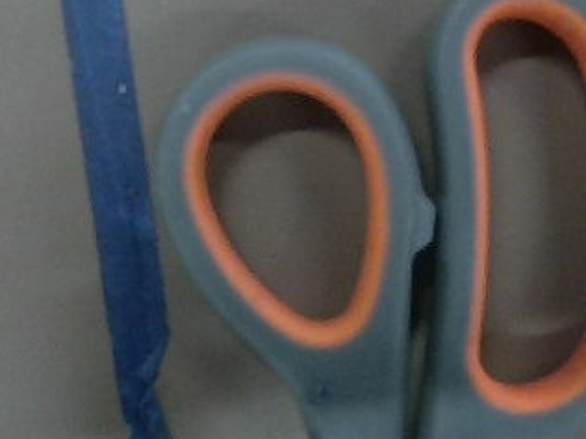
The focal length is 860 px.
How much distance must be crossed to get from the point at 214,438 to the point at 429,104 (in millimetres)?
66

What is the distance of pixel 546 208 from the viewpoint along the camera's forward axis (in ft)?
0.46

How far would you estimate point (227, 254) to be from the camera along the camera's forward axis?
0.452 ft

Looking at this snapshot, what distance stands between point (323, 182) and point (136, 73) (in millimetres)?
35

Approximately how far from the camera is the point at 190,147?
137mm

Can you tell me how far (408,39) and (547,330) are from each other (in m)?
0.05

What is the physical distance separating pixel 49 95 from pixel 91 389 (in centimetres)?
5.0

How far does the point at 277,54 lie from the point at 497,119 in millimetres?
37

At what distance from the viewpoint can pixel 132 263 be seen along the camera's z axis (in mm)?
143

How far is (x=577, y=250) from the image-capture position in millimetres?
142

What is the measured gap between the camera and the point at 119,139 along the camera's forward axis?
5.56 inches

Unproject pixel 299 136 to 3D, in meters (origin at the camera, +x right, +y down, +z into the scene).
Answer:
(0.001, -0.014, 0.141)

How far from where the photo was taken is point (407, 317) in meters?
0.14

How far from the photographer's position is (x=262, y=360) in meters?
0.14

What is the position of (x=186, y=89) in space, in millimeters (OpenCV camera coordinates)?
(-17, -21, 138)

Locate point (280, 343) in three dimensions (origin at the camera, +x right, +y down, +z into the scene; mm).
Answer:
(-2, 20, 136)

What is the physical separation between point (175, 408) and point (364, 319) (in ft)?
0.12

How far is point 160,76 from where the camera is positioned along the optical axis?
14.1cm
